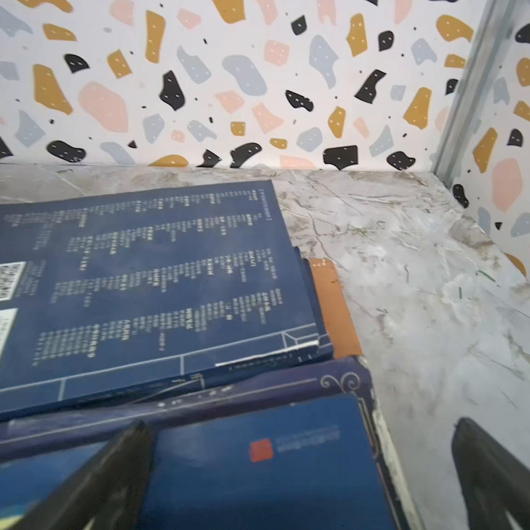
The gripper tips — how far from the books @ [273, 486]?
0.017 meters.
